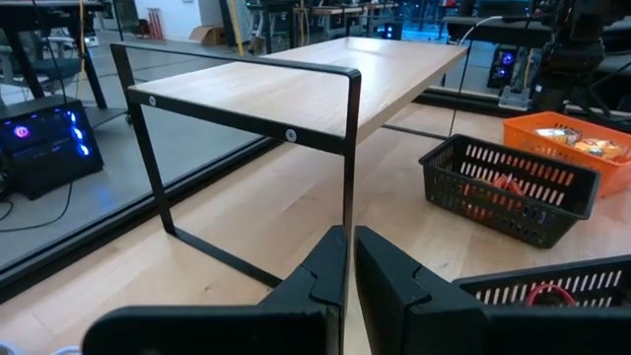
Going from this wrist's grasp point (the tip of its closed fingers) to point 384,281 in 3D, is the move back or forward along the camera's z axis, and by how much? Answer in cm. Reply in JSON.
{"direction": "back", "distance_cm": 3.7}

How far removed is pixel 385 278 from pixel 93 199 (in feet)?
7.01

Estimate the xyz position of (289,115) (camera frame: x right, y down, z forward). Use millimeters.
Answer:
(-18, -41, 202)

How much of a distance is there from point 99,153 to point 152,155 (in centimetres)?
219.8

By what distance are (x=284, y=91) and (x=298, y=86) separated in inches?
0.80

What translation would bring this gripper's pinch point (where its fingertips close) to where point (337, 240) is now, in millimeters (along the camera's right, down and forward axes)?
(-4, -2, -17)

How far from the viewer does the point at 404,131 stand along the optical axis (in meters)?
0.58

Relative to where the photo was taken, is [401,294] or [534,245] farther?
[534,245]

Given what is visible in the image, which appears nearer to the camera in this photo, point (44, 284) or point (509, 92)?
point (44, 284)

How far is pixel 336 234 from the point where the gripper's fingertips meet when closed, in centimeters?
1.3

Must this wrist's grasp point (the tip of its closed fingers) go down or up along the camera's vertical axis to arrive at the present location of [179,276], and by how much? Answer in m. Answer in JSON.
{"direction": "down", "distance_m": 0.068}

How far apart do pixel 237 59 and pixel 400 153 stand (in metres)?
0.36

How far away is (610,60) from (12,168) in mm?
2535

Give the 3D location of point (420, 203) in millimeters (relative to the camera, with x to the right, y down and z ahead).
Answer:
(123, 28, 382)

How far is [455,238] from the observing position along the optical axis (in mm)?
329

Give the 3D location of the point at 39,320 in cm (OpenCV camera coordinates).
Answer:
(-21.6, 10.9, 24.6)

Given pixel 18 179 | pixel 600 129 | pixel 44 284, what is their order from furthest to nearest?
pixel 18 179 → pixel 600 129 → pixel 44 284

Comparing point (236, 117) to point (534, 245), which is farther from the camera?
point (534, 245)

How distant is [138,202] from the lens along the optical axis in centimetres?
34.8

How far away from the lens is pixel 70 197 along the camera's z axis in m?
1.79

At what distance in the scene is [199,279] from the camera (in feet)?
0.94

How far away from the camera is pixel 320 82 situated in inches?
10.85

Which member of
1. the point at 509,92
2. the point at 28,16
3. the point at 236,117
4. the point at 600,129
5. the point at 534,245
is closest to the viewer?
the point at 236,117

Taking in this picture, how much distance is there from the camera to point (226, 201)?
385mm

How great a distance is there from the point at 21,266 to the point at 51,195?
78.58 inches

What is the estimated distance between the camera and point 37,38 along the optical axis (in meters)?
2.38

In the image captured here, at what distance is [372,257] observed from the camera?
8.2 cm
